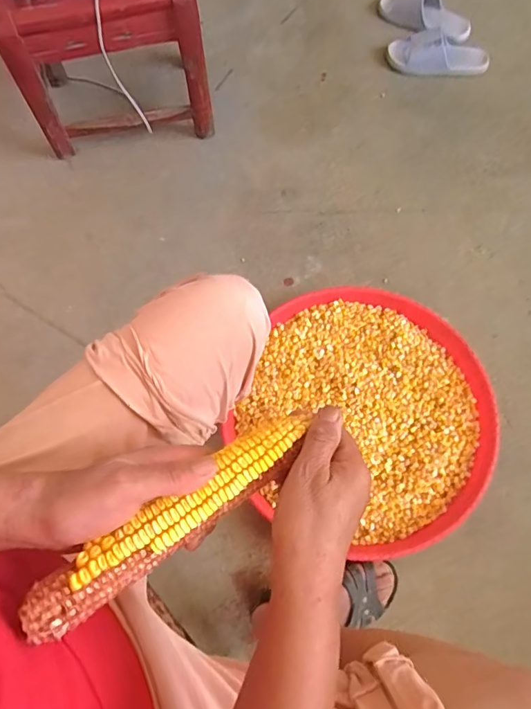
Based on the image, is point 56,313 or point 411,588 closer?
point 411,588

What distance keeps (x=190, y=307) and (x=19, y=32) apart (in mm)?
744

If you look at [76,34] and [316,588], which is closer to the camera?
[316,588]

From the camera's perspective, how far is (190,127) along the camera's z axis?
106.6cm

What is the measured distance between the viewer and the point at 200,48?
35.70 inches

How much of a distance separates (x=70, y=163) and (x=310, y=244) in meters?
0.59

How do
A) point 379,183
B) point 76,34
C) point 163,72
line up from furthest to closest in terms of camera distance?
1. point 163,72
2. point 379,183
3. point 76,34

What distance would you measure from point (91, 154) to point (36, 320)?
0.43m

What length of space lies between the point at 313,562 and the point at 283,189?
35.60 inches

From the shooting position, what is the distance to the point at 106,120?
1011 mm

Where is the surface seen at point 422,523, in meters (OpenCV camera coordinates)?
(0.257, 0.277, 0.736)

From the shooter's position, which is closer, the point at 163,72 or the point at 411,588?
the point at 411,588

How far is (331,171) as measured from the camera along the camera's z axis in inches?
40.86

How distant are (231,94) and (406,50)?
452 millimetres

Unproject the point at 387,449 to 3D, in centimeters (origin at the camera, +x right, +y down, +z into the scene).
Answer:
(21.2, 16.5, 77.8)

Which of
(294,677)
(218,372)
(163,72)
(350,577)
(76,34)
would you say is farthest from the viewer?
(163,72)

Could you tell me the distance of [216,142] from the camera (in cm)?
107.5

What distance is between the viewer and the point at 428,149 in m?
1.07

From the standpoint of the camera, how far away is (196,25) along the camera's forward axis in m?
0.89

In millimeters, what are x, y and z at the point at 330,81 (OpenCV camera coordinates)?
(167, -698, 1150)

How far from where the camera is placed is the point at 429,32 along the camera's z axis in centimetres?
111.0

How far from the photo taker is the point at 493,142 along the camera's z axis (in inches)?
41.62

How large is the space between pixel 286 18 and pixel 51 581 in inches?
58.08
